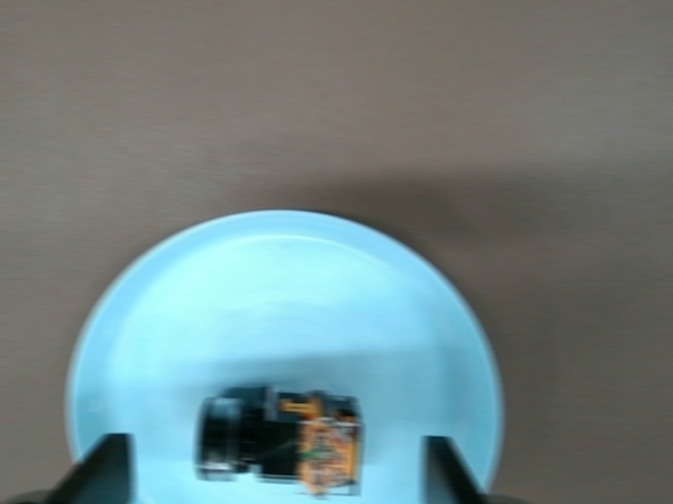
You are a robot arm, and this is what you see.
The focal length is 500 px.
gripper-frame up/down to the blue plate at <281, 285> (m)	up: 0.053
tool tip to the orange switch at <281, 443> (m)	0.038
